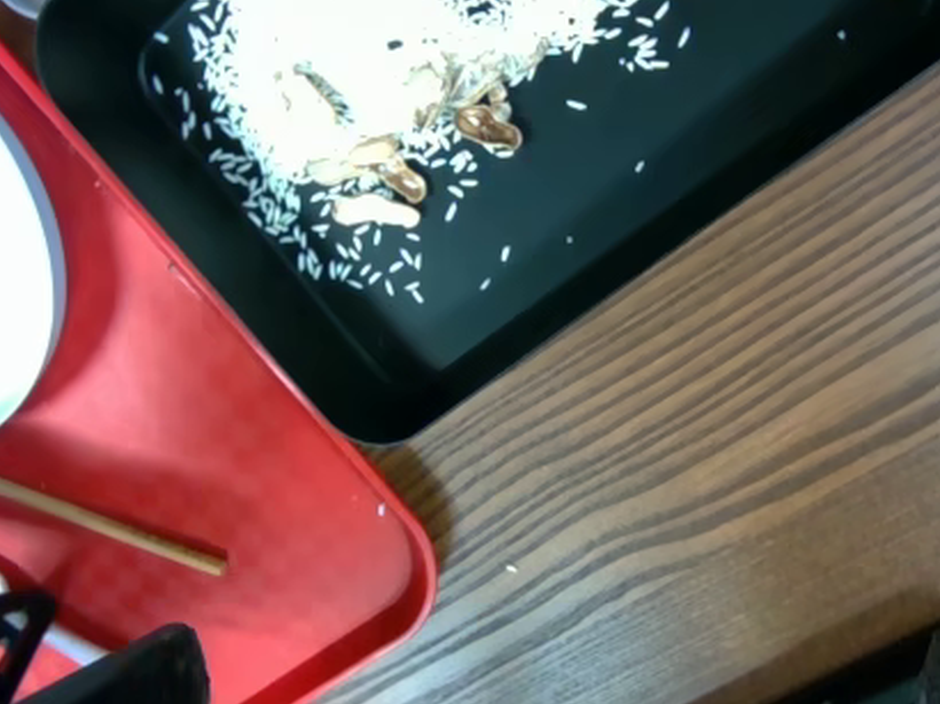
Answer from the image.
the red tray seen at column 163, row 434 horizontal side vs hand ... Left
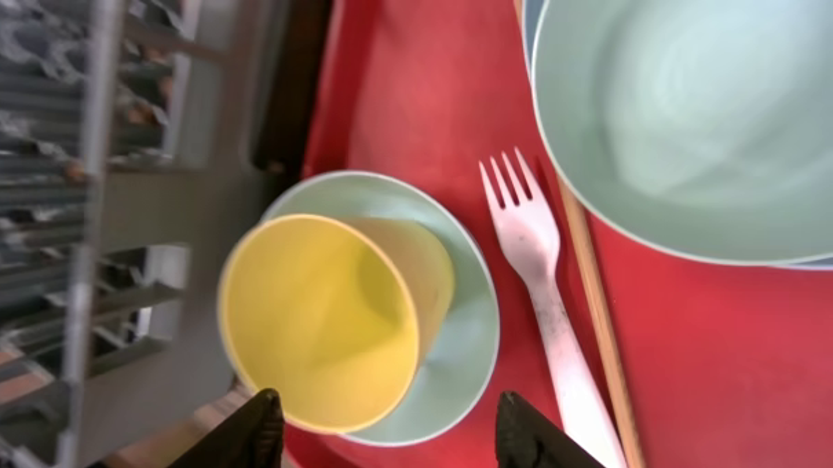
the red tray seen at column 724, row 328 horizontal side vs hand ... Right
